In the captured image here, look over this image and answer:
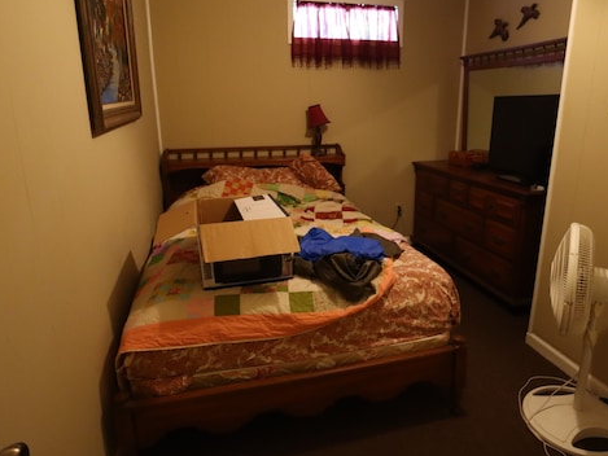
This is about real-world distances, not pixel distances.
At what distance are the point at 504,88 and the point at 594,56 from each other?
167 cm

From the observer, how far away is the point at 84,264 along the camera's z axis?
157 centimetres

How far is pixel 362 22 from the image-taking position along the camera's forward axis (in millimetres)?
3841

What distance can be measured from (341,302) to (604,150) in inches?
59.2

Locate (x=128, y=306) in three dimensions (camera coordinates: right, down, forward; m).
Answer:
(-0.85, 0.38, 2.19)

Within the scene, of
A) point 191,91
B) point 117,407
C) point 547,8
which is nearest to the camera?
point 117,407

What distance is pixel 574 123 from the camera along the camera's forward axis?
2.22m

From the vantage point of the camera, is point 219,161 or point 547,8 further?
point 219,161

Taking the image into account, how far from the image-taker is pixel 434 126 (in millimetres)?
4257

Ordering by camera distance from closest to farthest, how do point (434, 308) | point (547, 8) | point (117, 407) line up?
point (117, 407) < point (434, 308) < point (547, 8)

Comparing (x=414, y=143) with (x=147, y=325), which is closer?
(x=147, y=325)

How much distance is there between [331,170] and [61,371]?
2.99 meters

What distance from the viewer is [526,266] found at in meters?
2.93

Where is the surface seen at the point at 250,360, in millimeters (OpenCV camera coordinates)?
(-216, 547, 1825)

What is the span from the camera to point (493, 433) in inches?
79.5

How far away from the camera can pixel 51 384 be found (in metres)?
1.25

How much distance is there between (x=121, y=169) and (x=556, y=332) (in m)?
2.56

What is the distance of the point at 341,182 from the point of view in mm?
4068

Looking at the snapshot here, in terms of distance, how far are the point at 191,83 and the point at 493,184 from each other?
8.42 feet

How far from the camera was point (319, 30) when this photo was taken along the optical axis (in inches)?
148

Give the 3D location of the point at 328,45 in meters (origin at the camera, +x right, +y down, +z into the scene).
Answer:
(0.22, -1.61, 3.80)

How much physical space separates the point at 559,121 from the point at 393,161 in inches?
79.8
